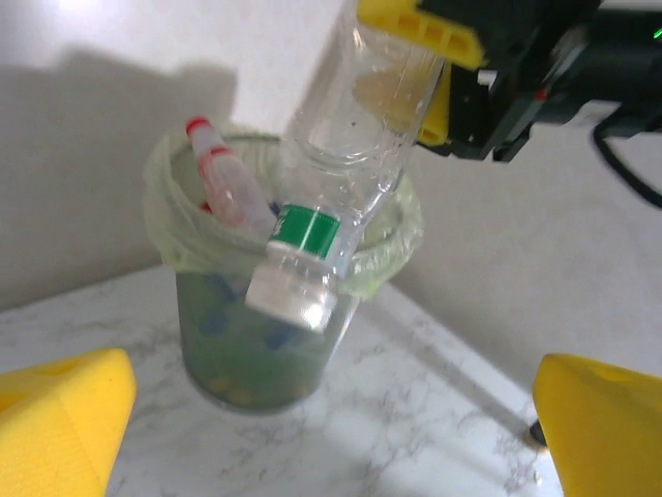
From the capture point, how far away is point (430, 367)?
66.0cm

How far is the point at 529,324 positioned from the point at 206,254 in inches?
22.91

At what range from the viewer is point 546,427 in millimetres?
93

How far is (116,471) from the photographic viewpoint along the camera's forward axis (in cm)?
43.3

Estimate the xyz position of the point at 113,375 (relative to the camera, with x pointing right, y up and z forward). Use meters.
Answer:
(-0.046, -0.028, 0.086)

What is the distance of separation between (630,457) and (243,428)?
19.81 inches

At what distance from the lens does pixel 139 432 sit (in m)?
0.47

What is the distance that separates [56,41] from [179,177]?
0.21 meters

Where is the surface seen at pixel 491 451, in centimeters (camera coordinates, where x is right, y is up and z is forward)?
(22.6, -28.6, 55.9)

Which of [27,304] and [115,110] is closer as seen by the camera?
[115,110]

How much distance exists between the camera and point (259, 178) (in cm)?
55.9

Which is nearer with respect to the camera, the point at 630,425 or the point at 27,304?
the point at 630,425

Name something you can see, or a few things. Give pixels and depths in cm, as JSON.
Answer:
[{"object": "red-capped bottle", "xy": [222, 181], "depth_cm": 39.9}]

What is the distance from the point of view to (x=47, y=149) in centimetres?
50.4

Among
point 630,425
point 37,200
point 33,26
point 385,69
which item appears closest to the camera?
point 630,425

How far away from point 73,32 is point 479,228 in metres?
0.65

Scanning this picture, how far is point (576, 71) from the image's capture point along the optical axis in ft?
0.58

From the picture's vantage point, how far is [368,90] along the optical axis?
227 mm
